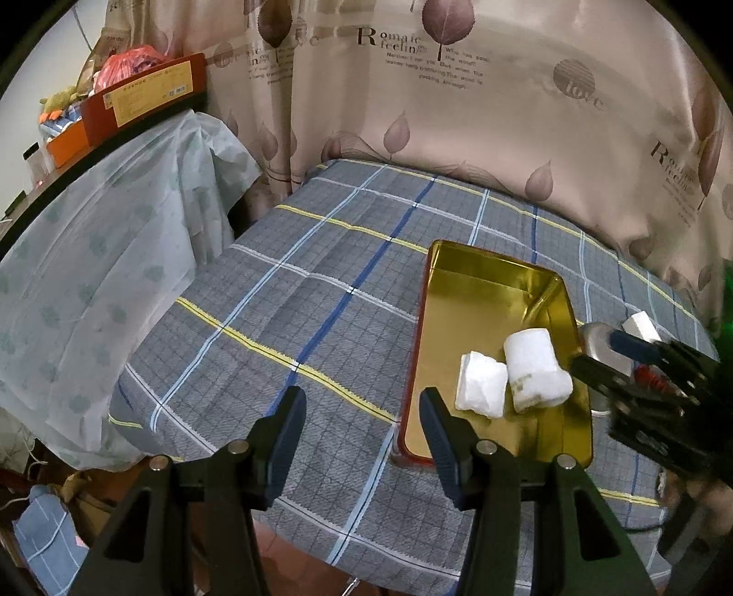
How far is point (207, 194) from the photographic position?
2.114 ft

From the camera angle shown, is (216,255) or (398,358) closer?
(398,358)

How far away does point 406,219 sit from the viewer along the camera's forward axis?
1.331 ft

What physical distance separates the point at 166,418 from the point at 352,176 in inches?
19.26

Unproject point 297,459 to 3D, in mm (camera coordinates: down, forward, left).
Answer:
(117, 205, 52)

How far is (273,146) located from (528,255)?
53.5 centimetres

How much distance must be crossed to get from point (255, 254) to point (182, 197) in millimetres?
446

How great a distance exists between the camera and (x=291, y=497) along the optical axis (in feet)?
0.604

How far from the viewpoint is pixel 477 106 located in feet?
1.208

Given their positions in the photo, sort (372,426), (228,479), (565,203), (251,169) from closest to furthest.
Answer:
(228,479) < (372,426) < (565,203) < (251,169)

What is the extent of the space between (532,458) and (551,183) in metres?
0.482

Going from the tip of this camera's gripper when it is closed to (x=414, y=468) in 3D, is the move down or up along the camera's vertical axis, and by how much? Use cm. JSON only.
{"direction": "down", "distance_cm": 9.0}

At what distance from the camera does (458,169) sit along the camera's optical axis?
0.485 metres

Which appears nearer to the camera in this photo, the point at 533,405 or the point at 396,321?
the point at 533,405

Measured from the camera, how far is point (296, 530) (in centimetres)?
17.0

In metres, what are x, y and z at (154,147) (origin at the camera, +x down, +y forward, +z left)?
(-0.410, 0.455, 0.502)

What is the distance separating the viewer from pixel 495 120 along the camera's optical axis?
37.5cm

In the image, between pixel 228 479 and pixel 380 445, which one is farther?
pixel 380 445

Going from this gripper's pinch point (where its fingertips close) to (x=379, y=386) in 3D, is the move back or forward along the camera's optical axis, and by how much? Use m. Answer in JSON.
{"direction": "forward", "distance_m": 0.120}

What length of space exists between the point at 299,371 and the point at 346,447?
82mm

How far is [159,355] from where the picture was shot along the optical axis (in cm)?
25.6

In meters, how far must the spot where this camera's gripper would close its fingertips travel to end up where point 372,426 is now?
0.113

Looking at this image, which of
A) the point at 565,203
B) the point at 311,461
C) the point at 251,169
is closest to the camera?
the point at 311,461

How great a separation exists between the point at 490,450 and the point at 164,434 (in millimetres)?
273

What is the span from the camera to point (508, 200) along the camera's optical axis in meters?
0.459

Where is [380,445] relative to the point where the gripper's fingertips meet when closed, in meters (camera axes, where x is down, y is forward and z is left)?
(0.073, 0.085, -0.017)

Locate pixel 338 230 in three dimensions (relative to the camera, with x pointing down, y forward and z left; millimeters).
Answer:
(-121, 387, 31)
